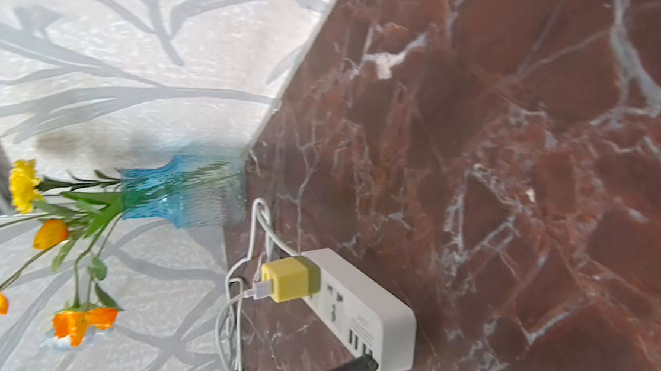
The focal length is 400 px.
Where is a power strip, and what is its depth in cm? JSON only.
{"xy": [368, 319], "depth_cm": 31.6}
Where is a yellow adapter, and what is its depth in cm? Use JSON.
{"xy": [293, 274], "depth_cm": 37.1}
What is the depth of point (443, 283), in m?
0.283
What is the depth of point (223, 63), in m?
0.527
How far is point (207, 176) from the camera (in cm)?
70.0
